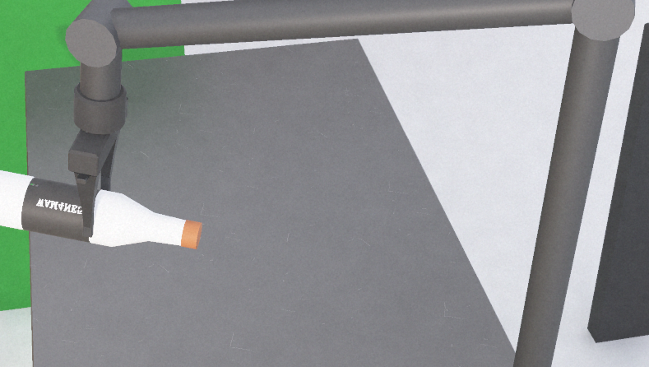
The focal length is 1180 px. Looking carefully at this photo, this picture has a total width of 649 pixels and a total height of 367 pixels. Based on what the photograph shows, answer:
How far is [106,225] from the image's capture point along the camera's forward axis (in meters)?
1.275

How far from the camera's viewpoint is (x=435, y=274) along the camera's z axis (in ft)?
5.466

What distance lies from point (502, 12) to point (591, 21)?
0.250 feet

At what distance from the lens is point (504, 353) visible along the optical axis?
1537 millimetres

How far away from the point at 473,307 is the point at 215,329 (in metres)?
0.352

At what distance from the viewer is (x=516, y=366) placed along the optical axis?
1.273m

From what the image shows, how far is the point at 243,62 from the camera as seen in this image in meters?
2.149

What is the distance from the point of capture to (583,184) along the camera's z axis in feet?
3.662

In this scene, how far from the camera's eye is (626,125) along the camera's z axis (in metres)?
2.491

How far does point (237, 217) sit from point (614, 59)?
0.840 meters

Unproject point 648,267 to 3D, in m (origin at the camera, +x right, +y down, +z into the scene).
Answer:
(0.740, 0.193, 2.685)

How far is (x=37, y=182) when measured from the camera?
1.290 meters

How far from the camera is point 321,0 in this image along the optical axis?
1.078m

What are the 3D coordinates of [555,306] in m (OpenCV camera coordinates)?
(0.237, 0.126, 1.205)

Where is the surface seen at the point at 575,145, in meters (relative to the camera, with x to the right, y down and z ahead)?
(0.232, -0.035, 1.087)

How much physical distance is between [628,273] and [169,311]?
1.411 metres

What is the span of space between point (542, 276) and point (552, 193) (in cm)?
10.1

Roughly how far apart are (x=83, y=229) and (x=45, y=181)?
0.245 ft
